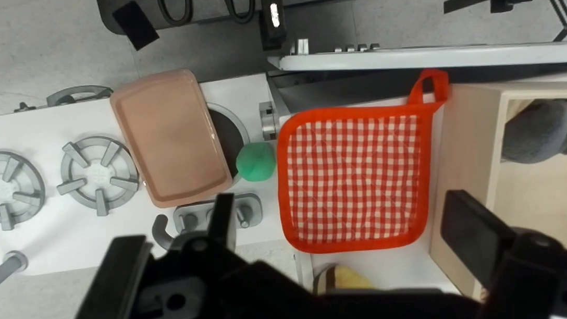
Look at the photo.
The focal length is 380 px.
Input: For this image, is the camera closer to the green ball located at (256, 161) or not, when compared with the grey plushy located at (539, 133)? Write 1 for yes and 0 for no.
Output: 0
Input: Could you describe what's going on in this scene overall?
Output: This is a view from above of what looks like a small toy kitchen with a white stove top. A pinkish-brown tray, a green round object and a cloth pot holder lie on and beside it, and a light wooden box holding a grey object is on the right. Dark gripper parts show along the bottom edge.
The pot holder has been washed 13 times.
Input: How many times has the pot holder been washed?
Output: 13 times
Input: Give me the range from the camera to the box located at (468, 150). Roughly is fine.
Output: 0.24 metres
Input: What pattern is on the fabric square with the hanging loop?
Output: It has a red and white checked pattern.
Input: Is the tray located at (171, 137) less than 0.4 metres away from where the picture was taken? Write 1 for yes and 0 for no.
Output: 0
Input: Does the gap between the lens and the surface at (236, 103) exceed 1.4 metres? Write 1 for yes and 0 for no.
Output: 0
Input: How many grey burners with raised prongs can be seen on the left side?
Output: Two burners
